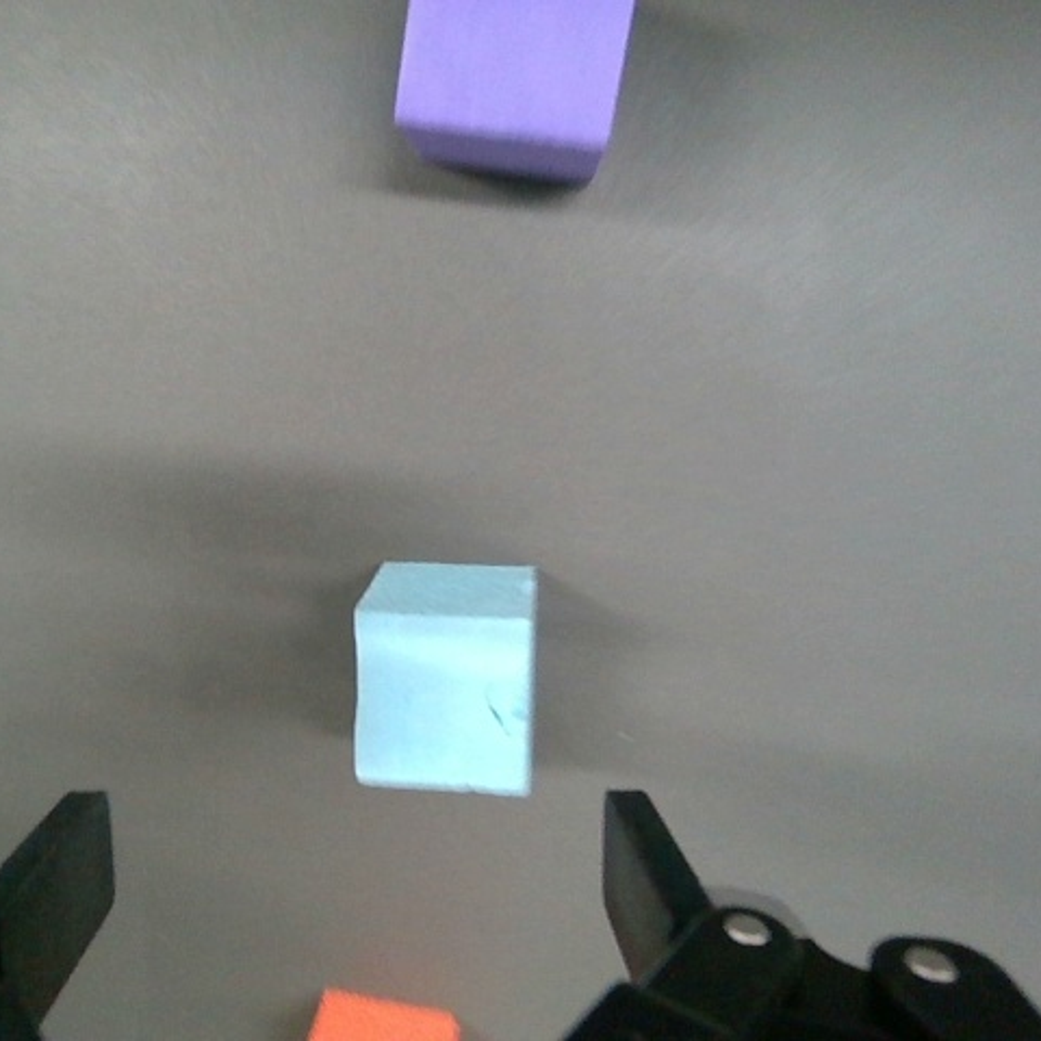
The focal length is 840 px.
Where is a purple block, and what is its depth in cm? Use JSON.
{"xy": [508, 81], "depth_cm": 23.1}
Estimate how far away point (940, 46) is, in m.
0.264
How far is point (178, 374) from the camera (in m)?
0.325
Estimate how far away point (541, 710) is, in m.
0.333
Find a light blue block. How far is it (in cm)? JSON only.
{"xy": [445, 630], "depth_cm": 25.9}
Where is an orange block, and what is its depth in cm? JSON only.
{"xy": [343, 1009], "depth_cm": 36.7}
